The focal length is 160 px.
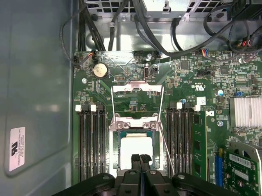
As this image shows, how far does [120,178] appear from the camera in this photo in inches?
4.36

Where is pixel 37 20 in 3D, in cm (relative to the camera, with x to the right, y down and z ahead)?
(-8.6, -7.4, 14.8)

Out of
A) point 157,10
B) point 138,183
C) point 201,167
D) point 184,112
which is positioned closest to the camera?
point 138,183

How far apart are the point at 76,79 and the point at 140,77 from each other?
0.093 m

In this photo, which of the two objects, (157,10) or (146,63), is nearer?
(157,10)

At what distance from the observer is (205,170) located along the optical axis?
0.195 metres

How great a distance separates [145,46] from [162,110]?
103 millimetres

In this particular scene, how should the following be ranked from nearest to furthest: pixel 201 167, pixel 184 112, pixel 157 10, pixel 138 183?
pixel 138 183, pixel 157 10, pixel 201 167, pixel 184 112

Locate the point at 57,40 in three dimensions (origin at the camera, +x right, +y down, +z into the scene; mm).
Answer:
(-85, -70, 189)

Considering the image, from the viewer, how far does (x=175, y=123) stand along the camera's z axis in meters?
0.229

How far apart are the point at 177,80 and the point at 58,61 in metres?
0.162

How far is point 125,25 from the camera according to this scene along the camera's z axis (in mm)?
255

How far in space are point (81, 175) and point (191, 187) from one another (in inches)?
6.83

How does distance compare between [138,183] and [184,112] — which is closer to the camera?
[138,183]

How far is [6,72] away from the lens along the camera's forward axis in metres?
0.110

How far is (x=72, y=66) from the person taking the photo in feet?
0.769

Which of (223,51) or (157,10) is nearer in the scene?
(157,10)

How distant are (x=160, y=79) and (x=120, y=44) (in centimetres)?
8.3

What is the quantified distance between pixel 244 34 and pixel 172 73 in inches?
5.31

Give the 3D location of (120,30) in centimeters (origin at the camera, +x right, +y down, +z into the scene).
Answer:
(-1.5, -10.9, 25.5)

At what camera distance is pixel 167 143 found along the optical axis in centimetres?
22.8

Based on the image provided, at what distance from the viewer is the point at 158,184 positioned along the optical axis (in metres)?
0.092

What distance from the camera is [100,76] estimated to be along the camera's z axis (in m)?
0.230
